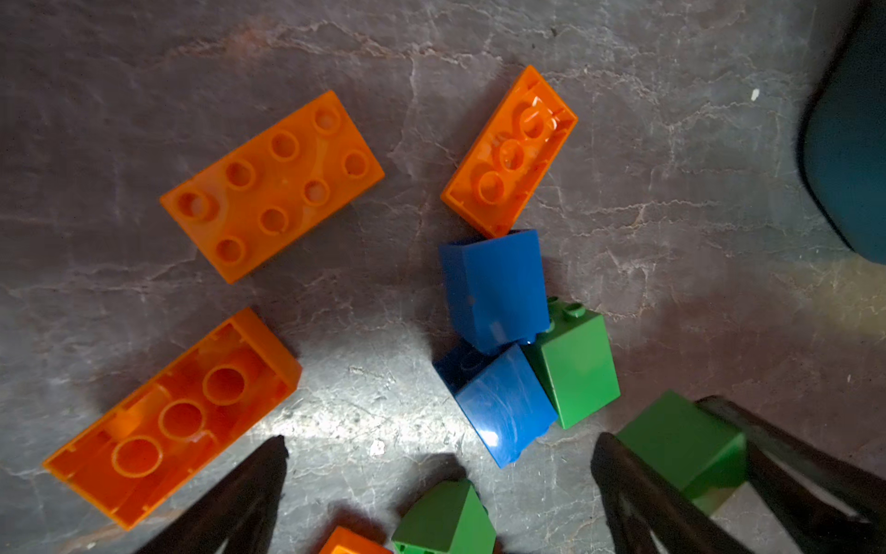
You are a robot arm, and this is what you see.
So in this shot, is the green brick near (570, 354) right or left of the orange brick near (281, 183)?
right
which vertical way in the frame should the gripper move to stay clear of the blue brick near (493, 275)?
down
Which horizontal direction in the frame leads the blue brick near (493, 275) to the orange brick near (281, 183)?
left
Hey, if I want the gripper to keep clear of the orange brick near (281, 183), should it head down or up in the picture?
down
